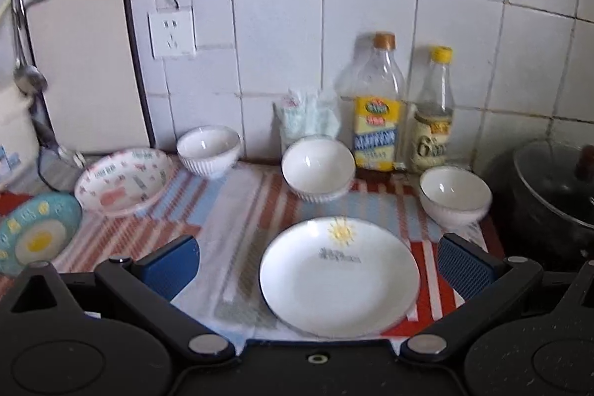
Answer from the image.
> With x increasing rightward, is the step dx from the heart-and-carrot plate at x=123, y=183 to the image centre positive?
Yes.
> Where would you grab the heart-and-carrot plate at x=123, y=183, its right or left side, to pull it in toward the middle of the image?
Right.
